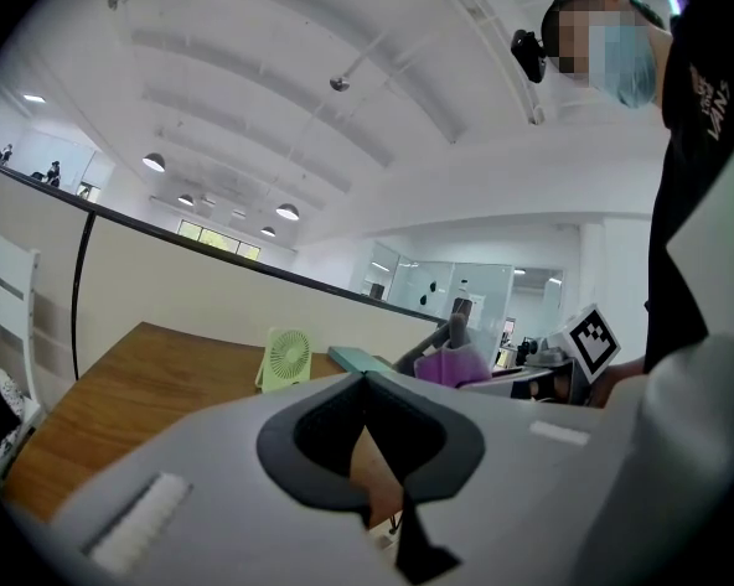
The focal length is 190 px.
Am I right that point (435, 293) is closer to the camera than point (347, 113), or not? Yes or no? No
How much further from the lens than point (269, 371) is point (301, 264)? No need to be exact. About 4.9m
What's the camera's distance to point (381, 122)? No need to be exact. About 2.4m
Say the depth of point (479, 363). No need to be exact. About 0.2m
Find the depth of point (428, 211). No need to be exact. About 2.4m
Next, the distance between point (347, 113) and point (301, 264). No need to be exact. About 4.0m
